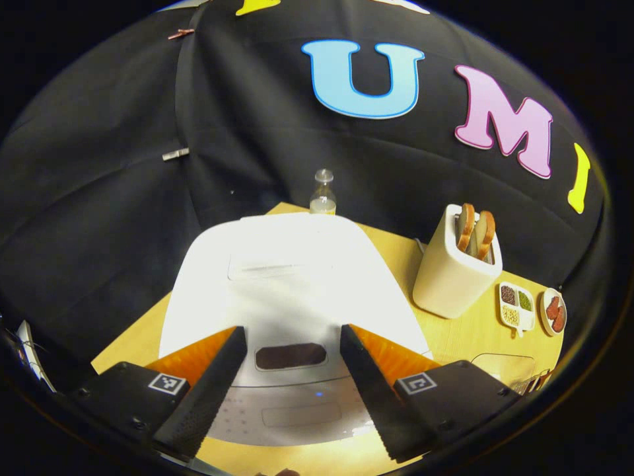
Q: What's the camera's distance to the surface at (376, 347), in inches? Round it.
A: 5 in.
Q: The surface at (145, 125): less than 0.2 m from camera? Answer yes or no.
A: No.
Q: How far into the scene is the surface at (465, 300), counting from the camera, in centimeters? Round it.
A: 31 cm.
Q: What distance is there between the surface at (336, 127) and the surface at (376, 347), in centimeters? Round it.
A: 58 cm.
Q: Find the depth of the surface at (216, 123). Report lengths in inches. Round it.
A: 24 in.
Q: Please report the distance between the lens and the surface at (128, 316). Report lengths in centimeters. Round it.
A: 59 cm.
